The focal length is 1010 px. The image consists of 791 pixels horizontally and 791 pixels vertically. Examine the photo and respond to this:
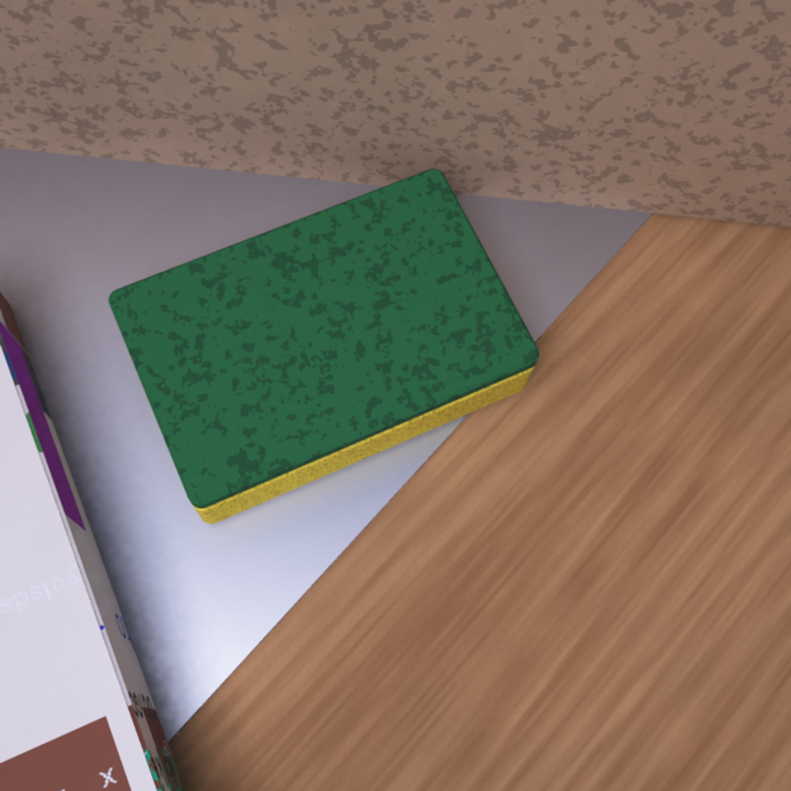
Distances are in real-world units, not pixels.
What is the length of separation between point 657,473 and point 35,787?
19.3cm

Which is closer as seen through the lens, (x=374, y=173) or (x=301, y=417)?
(x=301, y=417)

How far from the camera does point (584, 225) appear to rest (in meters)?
0.335

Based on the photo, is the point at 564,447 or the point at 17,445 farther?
the point at 564,447

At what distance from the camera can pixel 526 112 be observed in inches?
11.51

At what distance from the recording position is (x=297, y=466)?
11.00 inches

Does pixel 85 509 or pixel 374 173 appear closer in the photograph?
pixel 85 509

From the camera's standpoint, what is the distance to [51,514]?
0.264m

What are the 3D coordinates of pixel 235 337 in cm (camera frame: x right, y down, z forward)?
(-4.6, -1.7, 28.8)

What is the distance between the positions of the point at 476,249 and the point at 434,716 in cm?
13.5

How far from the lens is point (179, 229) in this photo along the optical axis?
32.9 cm

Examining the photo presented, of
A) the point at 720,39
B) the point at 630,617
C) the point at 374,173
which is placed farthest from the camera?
the point at 374,173

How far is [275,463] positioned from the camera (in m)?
0.277

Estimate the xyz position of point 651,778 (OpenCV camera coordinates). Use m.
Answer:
(0.071, 0.106, 0.281)

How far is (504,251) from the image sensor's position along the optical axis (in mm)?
331

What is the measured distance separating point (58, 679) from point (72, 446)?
0.255ft

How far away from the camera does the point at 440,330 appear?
29.1 cm

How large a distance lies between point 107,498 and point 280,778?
0.094 metres

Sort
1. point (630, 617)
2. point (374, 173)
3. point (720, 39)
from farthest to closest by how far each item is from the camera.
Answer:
point (374, 173)
point (630, 617)
point (720, 39)

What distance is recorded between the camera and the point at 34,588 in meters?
0.257

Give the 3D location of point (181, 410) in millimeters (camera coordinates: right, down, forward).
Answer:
(-59, 4, 280)

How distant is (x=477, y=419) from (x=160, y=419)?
0.317ft
